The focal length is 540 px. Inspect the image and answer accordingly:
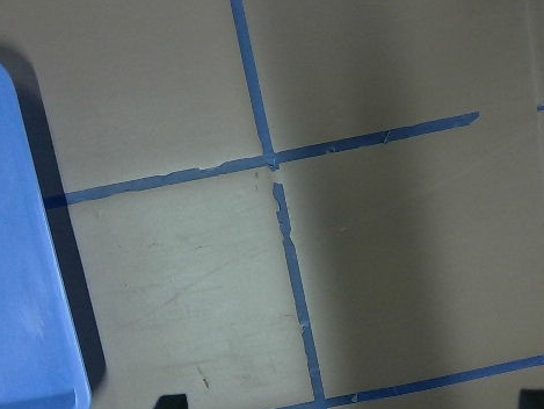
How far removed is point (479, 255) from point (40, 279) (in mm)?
394

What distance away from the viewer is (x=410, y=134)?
460 mm

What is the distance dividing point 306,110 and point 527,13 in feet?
0.662

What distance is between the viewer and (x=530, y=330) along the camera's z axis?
19.29 inches

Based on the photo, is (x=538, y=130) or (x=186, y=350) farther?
(x=186, y=350)

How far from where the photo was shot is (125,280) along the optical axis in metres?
0.492

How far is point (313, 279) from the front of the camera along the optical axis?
1.597ft

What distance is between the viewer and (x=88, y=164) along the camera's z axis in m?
0.474

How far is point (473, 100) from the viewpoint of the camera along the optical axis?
454mm

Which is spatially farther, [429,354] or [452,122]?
[429,354]

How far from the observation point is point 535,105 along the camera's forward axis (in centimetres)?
45.3

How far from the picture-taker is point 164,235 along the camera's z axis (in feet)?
1.586

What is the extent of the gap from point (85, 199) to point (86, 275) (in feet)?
0.228

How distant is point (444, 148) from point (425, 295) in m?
0.136

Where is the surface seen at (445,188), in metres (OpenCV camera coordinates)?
(0.154, -0.014, 0.468)

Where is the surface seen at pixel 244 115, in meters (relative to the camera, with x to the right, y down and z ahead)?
(-0.023, -0.076, 0.462)

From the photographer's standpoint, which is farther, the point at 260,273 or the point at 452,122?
the point at 260,273

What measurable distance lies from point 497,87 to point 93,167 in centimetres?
35.3

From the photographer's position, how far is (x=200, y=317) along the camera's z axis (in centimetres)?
49.7

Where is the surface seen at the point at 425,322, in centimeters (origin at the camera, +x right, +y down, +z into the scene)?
(14.2, 11.0, 49.1)

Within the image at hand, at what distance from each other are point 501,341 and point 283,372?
208 millimetres
